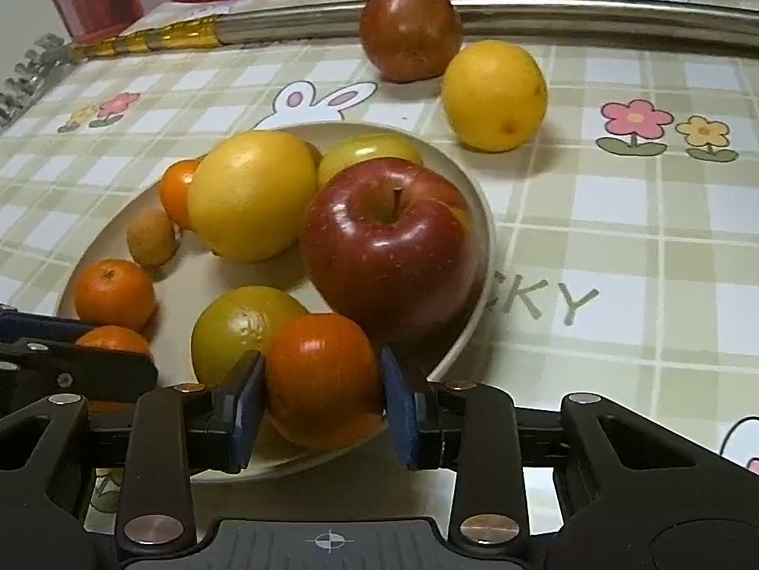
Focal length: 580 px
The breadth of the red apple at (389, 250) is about 2 inches.
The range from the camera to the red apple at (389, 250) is 7 inches.
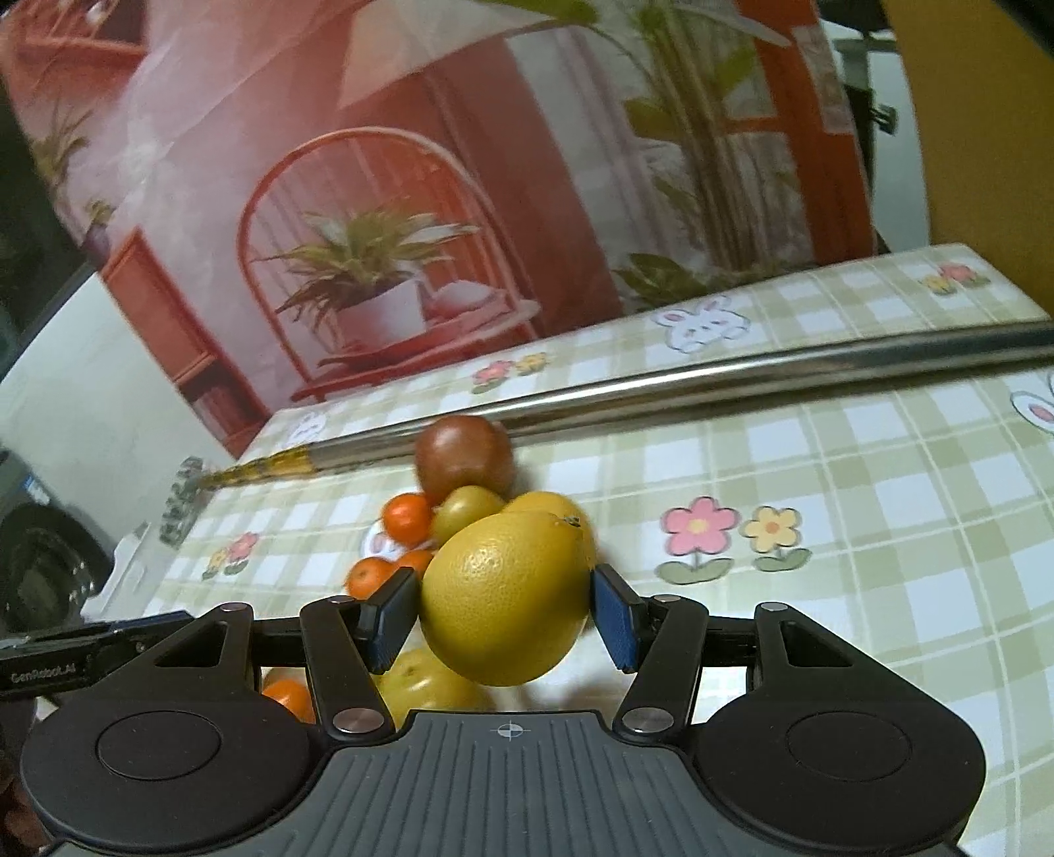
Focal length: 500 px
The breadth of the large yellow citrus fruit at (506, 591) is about 2 inches.
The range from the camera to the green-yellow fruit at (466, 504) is 11 inches.
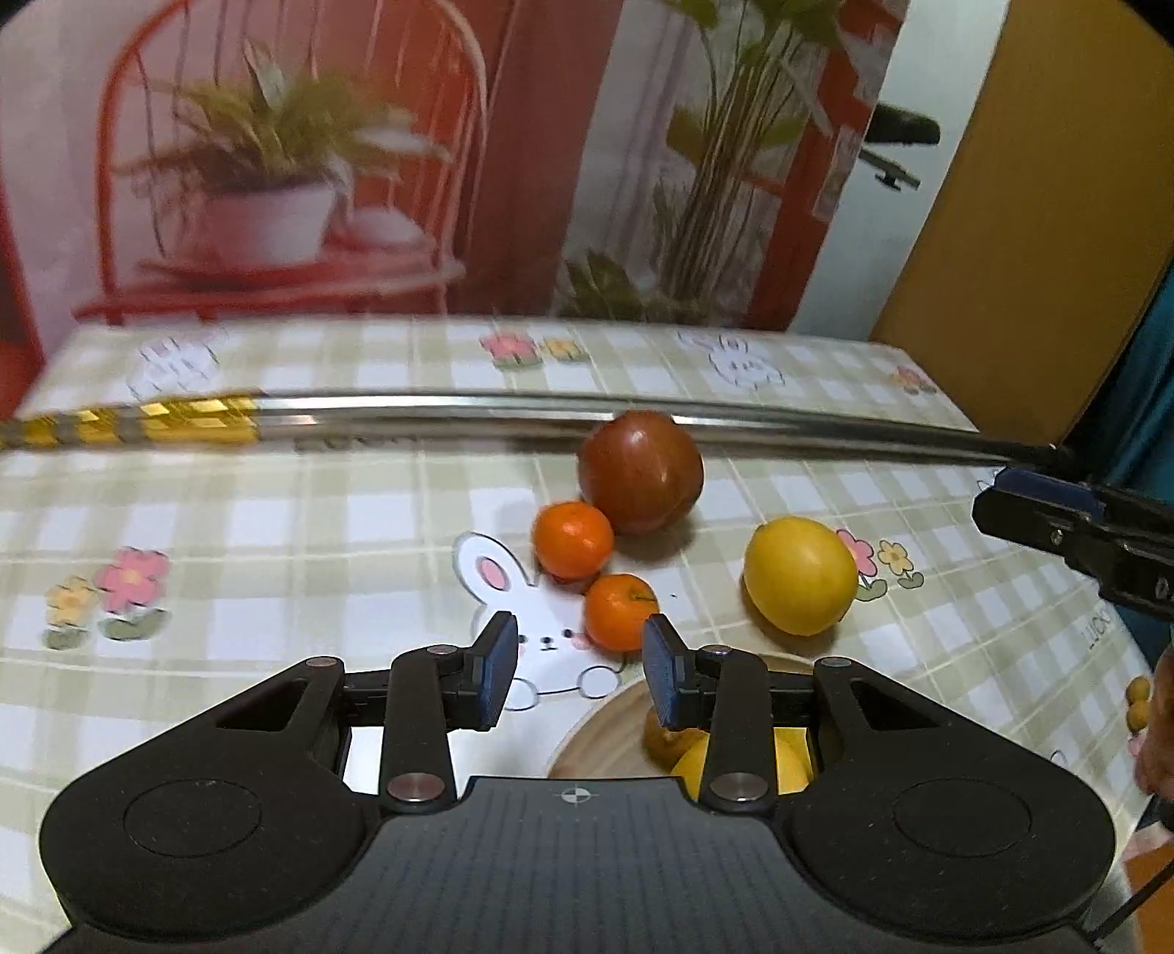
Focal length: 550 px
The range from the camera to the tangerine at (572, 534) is 10 inches.
